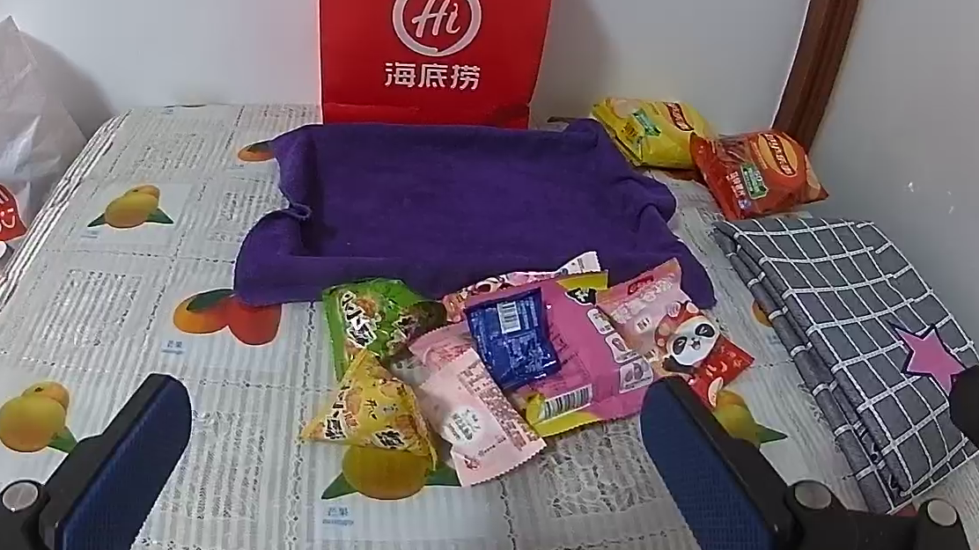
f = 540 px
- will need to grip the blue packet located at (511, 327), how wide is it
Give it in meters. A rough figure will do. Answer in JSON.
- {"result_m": 0.04}
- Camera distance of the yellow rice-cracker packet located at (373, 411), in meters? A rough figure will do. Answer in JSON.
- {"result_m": 0.28}
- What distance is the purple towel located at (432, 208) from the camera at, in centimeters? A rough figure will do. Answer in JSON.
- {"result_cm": 50}
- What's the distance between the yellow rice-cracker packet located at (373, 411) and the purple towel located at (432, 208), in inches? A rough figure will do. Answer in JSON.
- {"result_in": 10}
